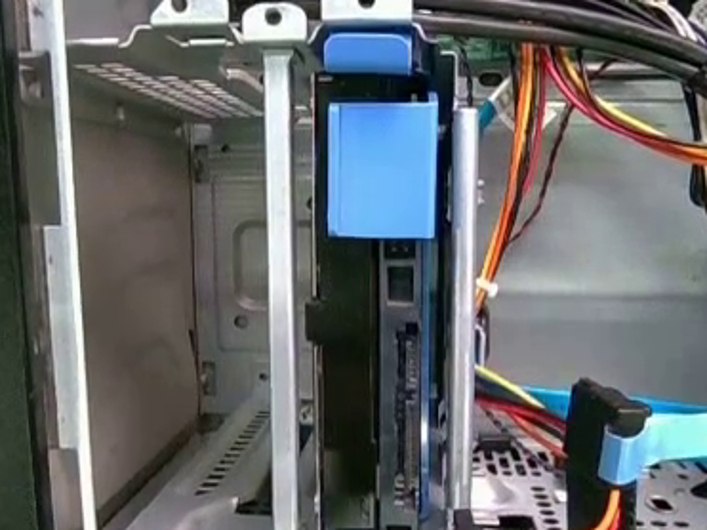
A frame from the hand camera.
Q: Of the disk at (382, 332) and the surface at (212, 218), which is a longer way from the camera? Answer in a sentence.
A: I'd go with the surface at (212, 218).
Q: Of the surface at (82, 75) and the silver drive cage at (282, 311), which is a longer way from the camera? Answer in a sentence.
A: I'd go with the surface at (82, 75).
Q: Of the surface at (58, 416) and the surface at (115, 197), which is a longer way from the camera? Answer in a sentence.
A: I'd go with the surface at (115, 197).
